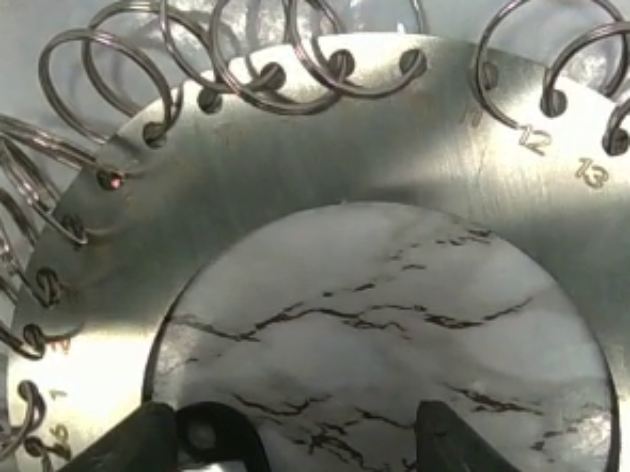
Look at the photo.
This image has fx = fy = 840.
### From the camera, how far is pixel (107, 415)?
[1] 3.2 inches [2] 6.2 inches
2

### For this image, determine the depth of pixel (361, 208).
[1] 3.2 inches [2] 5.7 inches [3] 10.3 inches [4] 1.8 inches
2

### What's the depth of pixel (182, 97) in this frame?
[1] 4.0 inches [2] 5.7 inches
2

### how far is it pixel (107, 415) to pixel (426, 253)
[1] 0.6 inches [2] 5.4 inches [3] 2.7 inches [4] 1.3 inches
3

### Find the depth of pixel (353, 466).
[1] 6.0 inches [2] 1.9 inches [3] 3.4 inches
1

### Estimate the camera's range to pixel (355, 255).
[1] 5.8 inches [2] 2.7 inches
1

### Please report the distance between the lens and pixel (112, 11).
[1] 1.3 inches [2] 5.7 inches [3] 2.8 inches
2

